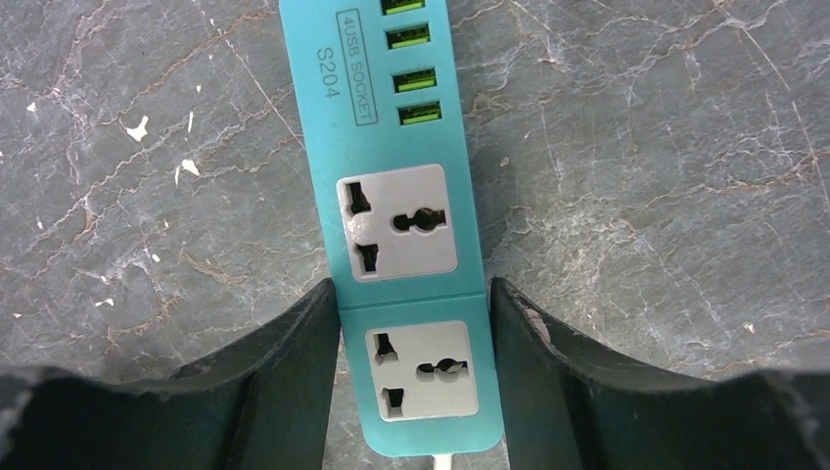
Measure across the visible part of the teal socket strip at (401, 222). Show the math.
Real size ≈ 4.8 cm
Endpoints: (323, 233), (475, 212)
Apparent size = √((475 − 323)² + (233 − 212)²) = 153 px
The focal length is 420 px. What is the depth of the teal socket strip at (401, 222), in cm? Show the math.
Depth = focal length × real size / apparent size = 420 × 4.8 / 153 = 13.2 cm
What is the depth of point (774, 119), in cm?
14.1
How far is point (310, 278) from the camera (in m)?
0.170
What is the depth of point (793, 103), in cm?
14.0
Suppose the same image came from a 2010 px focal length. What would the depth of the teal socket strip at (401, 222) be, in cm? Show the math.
Depth = focal length × real size / apparent size = 2010 × 4.8 / 153 = 63.1 cm
